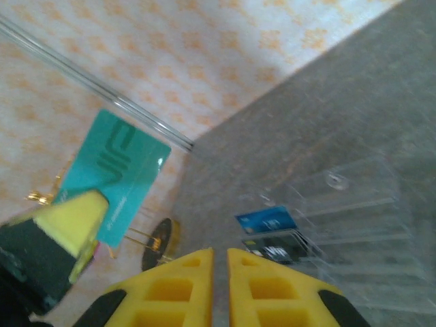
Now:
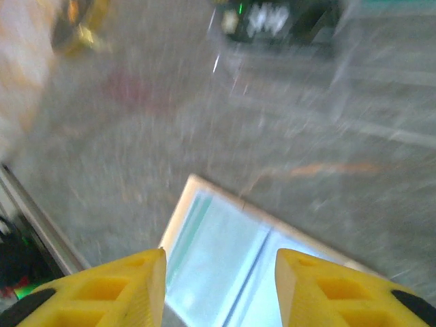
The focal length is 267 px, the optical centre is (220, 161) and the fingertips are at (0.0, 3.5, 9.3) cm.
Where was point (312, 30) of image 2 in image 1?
[298, 257]
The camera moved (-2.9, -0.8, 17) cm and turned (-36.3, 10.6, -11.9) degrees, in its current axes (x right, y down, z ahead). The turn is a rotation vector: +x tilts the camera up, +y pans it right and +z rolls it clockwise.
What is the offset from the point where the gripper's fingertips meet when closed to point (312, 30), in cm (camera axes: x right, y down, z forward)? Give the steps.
Same point in image 1: (298, 257)
Lens distortion: small
Corrected for the turn = (298, 257) rotated by (36.3, -10.6, 11.9) degrees = (241, 91)
Disparity in x = 241 − 312 = -71 px
Pixels from centre = 241 − 220 = 21 px
Depth = (focal length × move right − pixels from centre × move ahead) / disparity = (267 × (-2.9) − 21 × 17) / (-71) = (-774.3 − 357) / (-71) = -1131.3 / (-71) = 15.9 cm
Right of the camera = (x − centre x) × depth / focal length = (312 − 220) × 15.9 / 267 = 5.5 cm
Down from the camera = (y − centre y) × depth / focal length = (30 − 161) × 15.9 / 267 = -7.8 cm
Offset = (right, down, depth) − fingertips = (5.5, -7.8, 15.9) − (0.0, 3.5, 9.3) = (5.5, -11.3, 6.6) cm
Between the fingers? no
